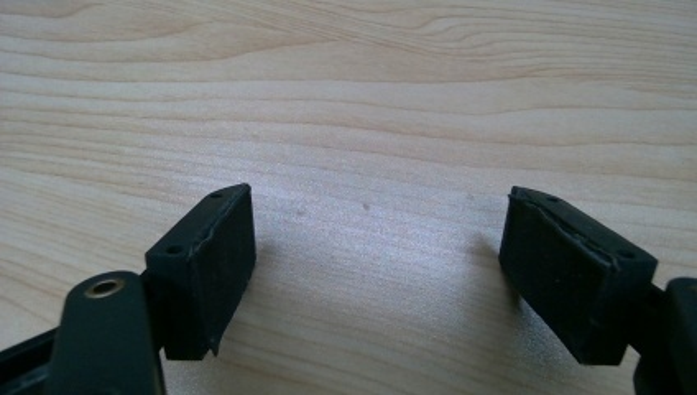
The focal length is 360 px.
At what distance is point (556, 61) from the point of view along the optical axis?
0.468 ft

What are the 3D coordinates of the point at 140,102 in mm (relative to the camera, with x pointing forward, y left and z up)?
(131, 77, 35)

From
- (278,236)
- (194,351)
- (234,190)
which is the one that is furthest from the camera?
(278,236)

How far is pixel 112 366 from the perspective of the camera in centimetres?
4.6

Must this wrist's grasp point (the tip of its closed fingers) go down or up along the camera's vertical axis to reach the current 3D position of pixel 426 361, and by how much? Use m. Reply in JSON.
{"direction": "down", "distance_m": 0.035}

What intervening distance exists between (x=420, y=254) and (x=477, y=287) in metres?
0.018

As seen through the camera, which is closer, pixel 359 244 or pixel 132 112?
pixel 359 244

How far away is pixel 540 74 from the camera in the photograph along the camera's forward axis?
0.456ft

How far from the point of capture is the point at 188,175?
117mm

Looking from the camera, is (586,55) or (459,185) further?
(586,55)

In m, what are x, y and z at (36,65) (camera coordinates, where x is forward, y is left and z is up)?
(0.141, 0.123, 0.052)

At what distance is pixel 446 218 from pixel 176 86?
0.110 metres

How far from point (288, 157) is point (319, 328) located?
5.6 centimetres

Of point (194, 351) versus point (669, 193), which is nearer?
point (194, 351)

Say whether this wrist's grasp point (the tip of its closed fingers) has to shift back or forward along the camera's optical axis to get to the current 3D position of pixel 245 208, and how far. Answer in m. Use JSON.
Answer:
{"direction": "back", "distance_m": 0.026}

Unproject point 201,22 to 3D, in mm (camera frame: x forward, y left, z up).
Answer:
(153, 63, 75)

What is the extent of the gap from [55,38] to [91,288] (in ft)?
0.471

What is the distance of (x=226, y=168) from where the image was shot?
0.387 ft

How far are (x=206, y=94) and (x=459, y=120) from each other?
94 millimetres

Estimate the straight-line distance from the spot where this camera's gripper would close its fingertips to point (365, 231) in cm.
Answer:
0.7

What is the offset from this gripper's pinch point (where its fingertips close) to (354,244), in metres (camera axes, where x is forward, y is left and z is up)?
(-0.007, 0.007, -0.007)

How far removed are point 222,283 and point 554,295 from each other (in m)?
0.068

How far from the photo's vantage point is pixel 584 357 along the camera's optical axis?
2.59 inches

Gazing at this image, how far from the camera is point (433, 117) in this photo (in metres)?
0.128

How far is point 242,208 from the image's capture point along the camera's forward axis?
84 millimetres

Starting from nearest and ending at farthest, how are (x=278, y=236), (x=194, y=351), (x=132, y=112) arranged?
(x=194, y=351)
(x=278, y=236)
(x=132, y=112)

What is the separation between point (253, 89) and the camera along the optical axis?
0.441ft
